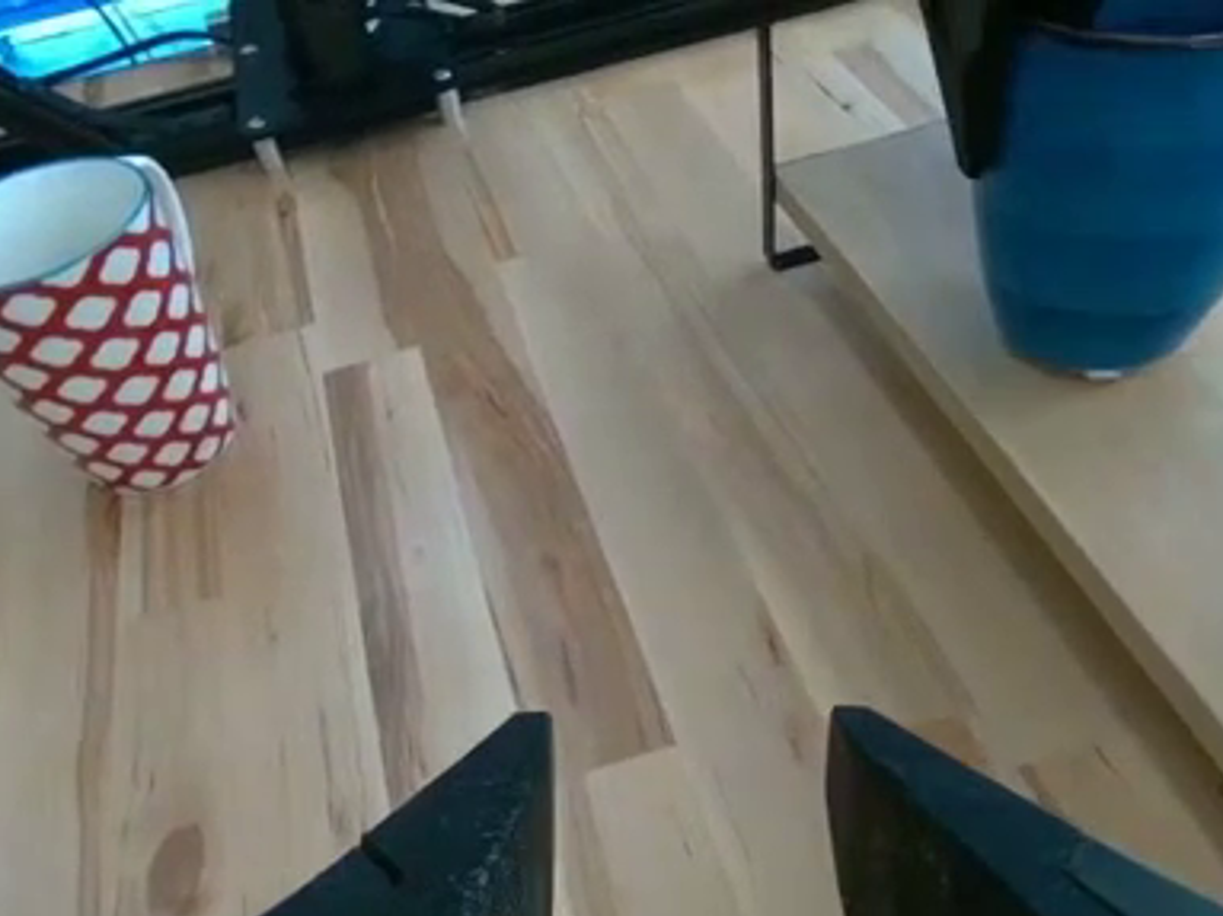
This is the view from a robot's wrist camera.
Set the gripper width for the patterned mug at [100, 349]: how wide is it, in cm? Leave out the unit. 8.0
Is the patterned mug at [100, 349] nearer to the camera than the blue mug at [1163, 100], or the other way round? blue mug
